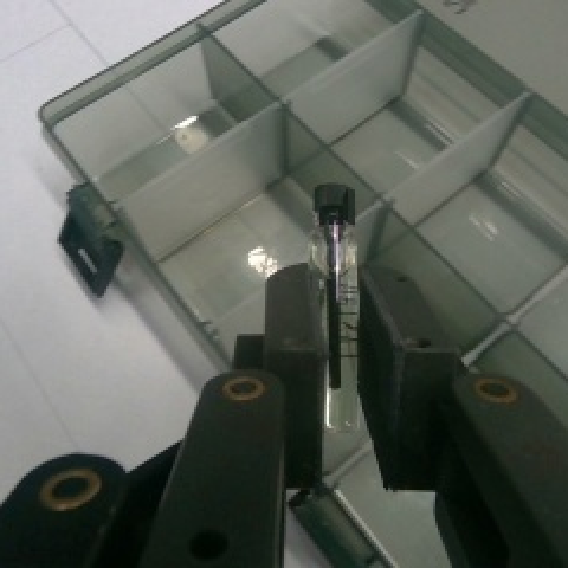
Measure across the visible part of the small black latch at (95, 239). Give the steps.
Real span ≈ 2.7 cm
Edge pixels: (69, 199), (115, 271)
Span in the image = √((115 − 69)² + (271 − 199)²) = 85 px
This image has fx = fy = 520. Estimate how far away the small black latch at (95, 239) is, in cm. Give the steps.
Depth = focal length × real span ÷ span in the image = 520 × 2.7 ÷ 85 = 16.5 cm
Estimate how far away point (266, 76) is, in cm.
22.3
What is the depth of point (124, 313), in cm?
18.3
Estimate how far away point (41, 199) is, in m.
0.202
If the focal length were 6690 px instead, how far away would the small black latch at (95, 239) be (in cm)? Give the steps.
Depth = focal length × real span ÷ span in the image = 6690 × 2.7 ÷ 85 = 212.5 cm
